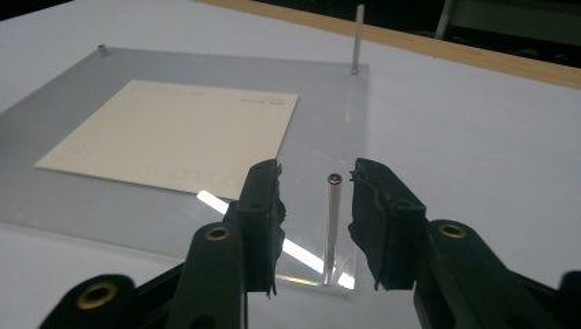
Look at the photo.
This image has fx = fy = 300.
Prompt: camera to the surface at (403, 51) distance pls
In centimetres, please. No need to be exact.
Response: 35 centimetres

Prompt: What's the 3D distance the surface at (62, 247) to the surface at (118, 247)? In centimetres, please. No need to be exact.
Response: 3 centimetres

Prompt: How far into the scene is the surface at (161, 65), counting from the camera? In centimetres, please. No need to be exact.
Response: 34 centimetres

